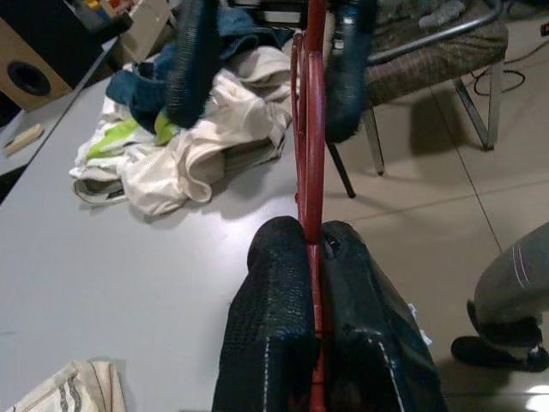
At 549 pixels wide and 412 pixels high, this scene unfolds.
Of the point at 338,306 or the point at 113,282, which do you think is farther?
the point at 113,282

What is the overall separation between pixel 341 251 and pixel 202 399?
257 mm

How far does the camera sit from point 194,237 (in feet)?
1.322

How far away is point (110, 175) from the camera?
20.96 inches

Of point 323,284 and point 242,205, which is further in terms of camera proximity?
point 242,205

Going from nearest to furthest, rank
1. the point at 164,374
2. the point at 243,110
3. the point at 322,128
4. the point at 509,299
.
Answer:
the point at 322,128 < the point at 164,374 < the point at 243,110 < the point at 509,299

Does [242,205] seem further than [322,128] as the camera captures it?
Yes

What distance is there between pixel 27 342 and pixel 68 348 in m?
0.078

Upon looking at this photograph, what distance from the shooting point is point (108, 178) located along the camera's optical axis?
20.92 inches

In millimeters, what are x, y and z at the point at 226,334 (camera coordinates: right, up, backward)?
(-9, -23, -63)

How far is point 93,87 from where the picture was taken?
0.940 meters

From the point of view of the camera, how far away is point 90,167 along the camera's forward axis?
54.9 centimetres

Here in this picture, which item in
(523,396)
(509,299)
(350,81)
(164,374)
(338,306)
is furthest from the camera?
(523,396)

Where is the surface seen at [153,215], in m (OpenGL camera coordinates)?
(-0.159, -0.010, -0.451)

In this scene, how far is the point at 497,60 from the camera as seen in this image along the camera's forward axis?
91.1cm

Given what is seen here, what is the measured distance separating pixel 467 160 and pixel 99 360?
118.8 centimetres

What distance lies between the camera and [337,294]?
0.213 feet

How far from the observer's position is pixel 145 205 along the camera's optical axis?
447 mm

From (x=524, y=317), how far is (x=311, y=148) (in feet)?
2.062

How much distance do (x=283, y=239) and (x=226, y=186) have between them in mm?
362

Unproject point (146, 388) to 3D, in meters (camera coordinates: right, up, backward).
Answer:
(-0.116, -0.160, -0.307)

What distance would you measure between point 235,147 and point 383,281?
1.363 feet

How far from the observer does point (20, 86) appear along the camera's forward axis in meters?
1.001
